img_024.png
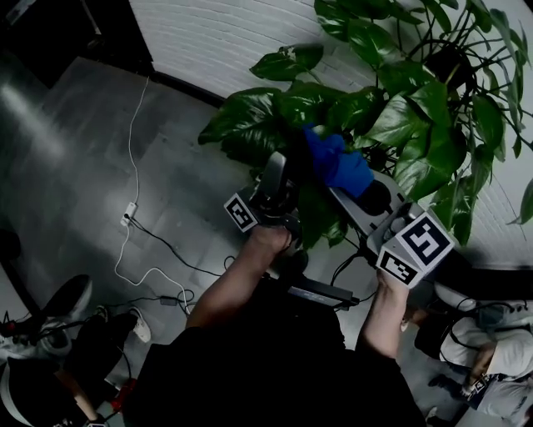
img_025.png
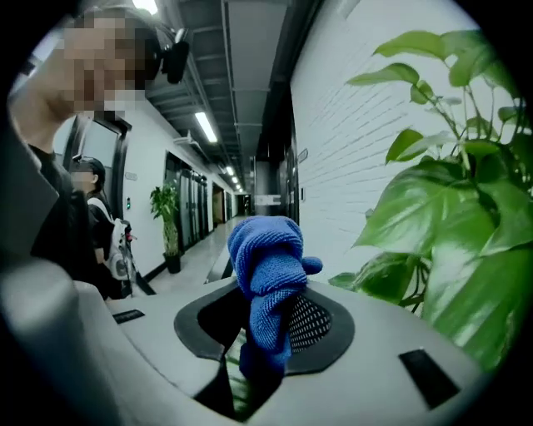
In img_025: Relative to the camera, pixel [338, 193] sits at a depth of 3.1 ft.
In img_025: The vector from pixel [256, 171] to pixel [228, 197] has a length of 7.8 ft.
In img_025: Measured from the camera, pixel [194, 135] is 10.1 ft away.
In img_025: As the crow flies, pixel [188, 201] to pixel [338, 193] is 14.9 ft.
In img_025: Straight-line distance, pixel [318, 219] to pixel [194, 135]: 13.2 ft.
